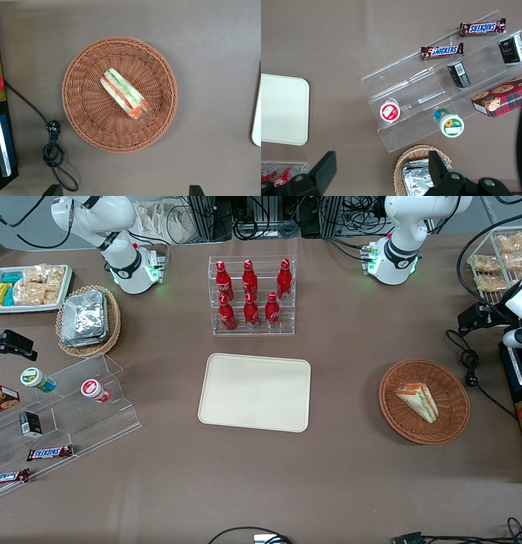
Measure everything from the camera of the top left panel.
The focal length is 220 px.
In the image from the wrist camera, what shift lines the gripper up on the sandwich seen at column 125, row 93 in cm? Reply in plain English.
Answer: The alignment correction needed for the sandwich seen at column 125, row 93 in the gripper frame is 2.8 cm left and 5.6 cm up.
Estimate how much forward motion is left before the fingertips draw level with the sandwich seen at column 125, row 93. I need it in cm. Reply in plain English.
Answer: Moving straight along its axis, the tool tip reaches the level of the sandwich seen at column 125, row 93 after 34.6 cm.
